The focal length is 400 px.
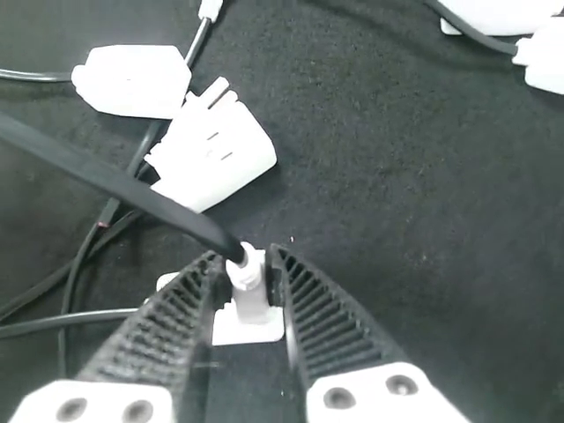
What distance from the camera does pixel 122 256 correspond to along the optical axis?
7.14 inches

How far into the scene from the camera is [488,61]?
0.196m

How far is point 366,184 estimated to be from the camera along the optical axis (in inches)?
7.16

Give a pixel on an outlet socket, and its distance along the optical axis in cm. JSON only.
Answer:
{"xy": [211, 146], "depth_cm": 17.3}

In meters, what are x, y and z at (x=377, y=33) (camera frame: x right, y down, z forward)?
(0.052, -0.088, 0.206)

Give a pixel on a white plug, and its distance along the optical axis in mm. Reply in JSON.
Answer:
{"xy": [248, 304], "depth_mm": 128}

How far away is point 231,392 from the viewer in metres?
0.160

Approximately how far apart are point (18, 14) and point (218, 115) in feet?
0.514

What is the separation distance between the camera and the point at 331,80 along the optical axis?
0.200 m

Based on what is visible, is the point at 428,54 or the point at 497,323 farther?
the point at 428,54

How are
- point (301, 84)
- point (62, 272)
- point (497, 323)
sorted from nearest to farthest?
1. point (497, 323)
2. point (62, 272)
3. point (301, 84)

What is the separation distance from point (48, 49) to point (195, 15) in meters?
0.084

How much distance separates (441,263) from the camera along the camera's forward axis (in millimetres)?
168

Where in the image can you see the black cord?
(106, 181)

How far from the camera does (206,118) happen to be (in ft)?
0.588

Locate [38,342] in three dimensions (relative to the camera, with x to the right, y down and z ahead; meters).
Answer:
(-0.103, 0.059, 0.173)

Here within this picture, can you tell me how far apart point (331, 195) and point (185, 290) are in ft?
0.308

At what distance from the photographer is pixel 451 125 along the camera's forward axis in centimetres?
18.7

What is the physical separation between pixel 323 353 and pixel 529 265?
121mm

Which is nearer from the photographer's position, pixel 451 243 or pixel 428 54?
pixel 451 243
